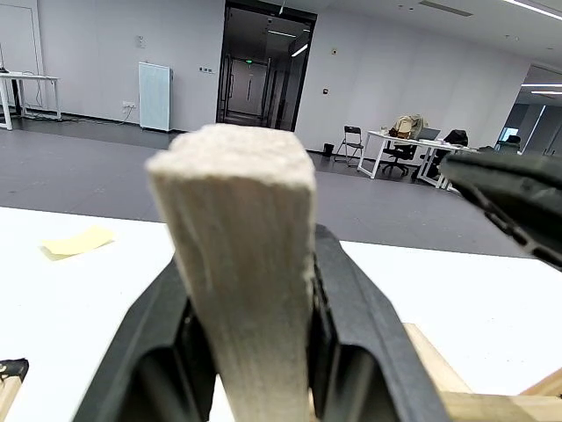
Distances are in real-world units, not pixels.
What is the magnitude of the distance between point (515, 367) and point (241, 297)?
1.254 ft

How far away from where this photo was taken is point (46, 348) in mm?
215

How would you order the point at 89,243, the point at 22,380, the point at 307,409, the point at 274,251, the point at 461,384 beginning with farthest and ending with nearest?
the point at 89,243, the point at 461,384, the point at 22,380, the point at 307,409, the point at 274,251

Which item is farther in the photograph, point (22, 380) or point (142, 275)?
point (142, 275)

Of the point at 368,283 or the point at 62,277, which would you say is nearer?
the point at 368,283

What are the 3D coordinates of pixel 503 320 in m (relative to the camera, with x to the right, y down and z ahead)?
(0.306, 0.135, 0.359)

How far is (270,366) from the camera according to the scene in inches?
2.56

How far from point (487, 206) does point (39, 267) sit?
15.97 inches

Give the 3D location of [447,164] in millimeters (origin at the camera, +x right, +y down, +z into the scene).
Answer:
(84, -27, 131)

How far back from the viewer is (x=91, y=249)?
1.117ft

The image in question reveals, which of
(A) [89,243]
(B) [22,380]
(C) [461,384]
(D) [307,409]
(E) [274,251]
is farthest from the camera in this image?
(A) [89,243]

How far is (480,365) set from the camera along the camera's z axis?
28.2 cm

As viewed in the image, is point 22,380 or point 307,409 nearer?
point 307,409

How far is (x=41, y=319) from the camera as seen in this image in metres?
0.239

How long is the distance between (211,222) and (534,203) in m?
0.125

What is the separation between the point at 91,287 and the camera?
28.3cm

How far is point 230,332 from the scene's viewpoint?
0.197 feet

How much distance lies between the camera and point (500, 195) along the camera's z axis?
0.114 m

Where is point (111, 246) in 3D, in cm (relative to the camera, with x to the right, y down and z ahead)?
(-21.8, 3.4, 35.1)

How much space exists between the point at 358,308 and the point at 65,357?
0.849 feet

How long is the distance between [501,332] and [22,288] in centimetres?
55.0

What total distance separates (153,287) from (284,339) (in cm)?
3.3

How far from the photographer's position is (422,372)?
4.8 cm
